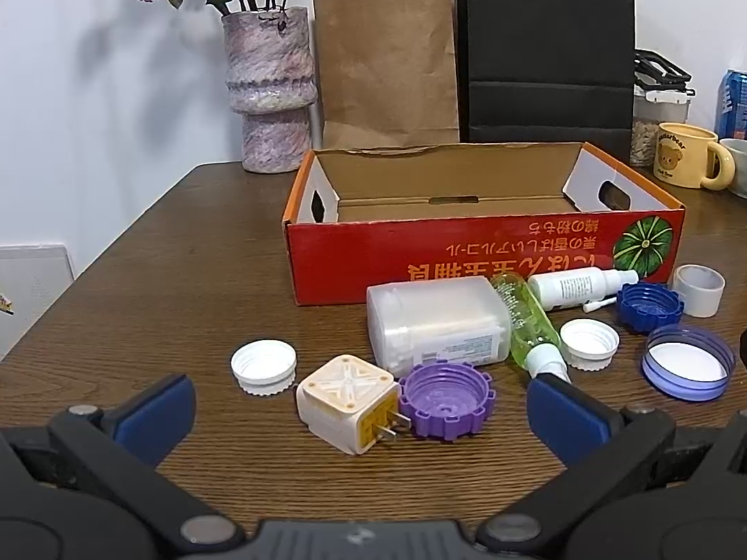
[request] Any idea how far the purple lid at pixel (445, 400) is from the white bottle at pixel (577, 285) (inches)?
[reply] 6.2 in.
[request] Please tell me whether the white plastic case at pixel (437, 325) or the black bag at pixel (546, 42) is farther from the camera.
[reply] The black bag.
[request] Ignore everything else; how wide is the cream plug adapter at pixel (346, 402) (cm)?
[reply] 5.1 cm.
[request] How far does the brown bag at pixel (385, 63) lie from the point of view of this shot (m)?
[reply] 0.734 m.
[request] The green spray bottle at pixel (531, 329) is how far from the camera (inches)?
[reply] 12.5 in.
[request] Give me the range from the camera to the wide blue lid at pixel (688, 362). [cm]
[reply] 30.5 cm.
